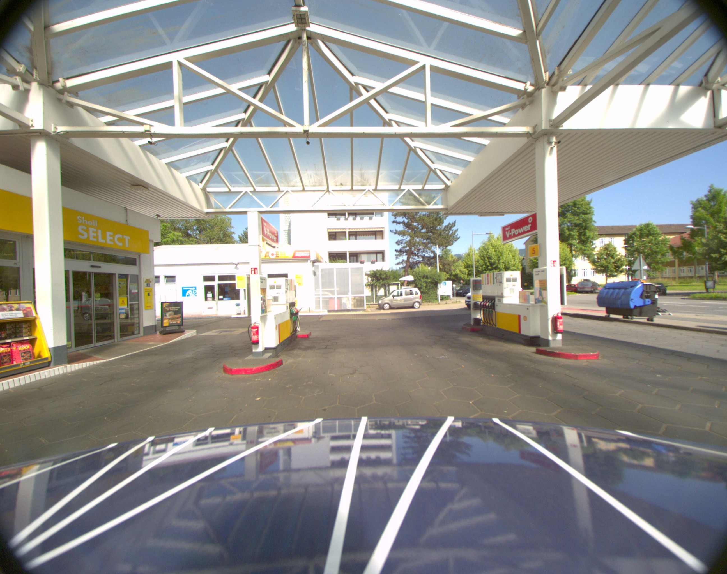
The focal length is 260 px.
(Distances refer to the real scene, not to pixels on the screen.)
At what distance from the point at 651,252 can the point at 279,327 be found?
70.6 metres

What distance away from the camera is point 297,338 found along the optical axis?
28.4ft

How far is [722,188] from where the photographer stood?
3618 cm

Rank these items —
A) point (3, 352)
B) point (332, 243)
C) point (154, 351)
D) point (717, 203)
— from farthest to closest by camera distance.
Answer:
point (717, 203) > point (332, 243) > point (154, 351) > point (3, 352)

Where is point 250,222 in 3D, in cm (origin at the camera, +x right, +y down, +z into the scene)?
(-245, -144, 544)

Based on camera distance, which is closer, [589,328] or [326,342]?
[326,342]

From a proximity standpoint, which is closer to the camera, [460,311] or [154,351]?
[154,351]

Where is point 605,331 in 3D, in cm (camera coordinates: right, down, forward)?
(792, 139, 842)

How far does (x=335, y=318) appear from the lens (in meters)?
15.3

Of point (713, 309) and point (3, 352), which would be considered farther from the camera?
point (713, 309)

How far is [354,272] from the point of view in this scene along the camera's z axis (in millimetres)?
22375

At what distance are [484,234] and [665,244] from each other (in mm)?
47685

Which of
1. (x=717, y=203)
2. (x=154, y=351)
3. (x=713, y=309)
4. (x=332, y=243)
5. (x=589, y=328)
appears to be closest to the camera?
(x=154, y=351)

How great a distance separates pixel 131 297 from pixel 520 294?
1218 centimetres

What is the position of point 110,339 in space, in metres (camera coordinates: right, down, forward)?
(-8.61, 1.69, 8.65)

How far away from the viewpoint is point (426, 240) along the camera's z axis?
34194 millimetres

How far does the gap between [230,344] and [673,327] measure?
1530 cm

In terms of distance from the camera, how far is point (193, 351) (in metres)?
7.78

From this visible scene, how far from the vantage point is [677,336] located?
290 inches

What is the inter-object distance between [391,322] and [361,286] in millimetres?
5491

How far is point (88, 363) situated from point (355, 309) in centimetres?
1349

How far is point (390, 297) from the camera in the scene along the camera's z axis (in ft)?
65.7

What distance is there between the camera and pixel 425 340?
26.4 feet
